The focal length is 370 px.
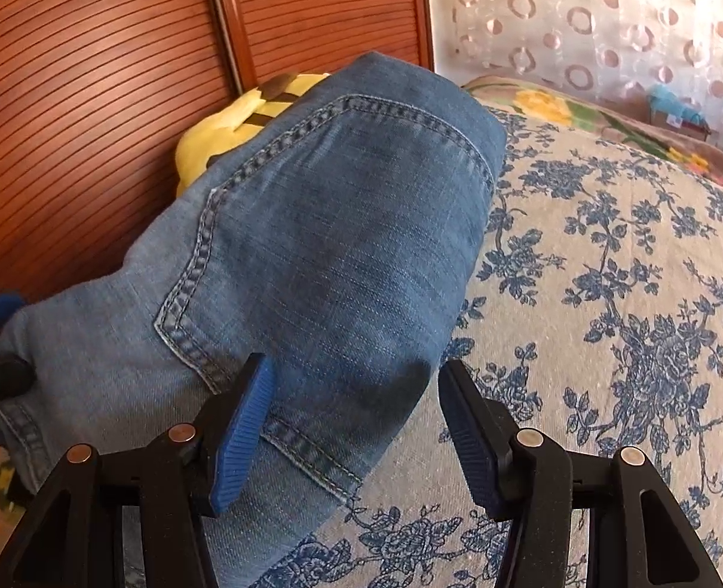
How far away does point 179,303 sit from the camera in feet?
0.446

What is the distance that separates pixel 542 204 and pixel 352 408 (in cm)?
19.0

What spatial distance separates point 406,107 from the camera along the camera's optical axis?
15.4 centimetres

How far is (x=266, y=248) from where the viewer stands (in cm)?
14.3

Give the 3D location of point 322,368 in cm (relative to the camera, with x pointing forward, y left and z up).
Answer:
(12.1, 1.3, -2.5)

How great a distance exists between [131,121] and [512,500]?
0.742 m

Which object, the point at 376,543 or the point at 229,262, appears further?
the point at 229,262

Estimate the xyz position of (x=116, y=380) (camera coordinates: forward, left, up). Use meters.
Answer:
(0.111, 0.090, -0.034)

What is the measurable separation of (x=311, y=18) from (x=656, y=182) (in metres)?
0.787

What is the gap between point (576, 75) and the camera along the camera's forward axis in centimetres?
140.4

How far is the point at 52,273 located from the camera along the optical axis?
51.4 centimetres

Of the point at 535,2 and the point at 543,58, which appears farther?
the point at 543,58

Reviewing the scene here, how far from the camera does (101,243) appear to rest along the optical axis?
58.3 centimetres

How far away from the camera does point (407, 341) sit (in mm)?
124

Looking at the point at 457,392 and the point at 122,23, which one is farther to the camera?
the point at 122,23

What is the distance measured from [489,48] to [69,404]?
2.216m

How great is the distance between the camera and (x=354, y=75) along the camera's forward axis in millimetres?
168

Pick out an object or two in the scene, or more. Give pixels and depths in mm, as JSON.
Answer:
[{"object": "jeans", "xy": [317, 255], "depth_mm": 137}]
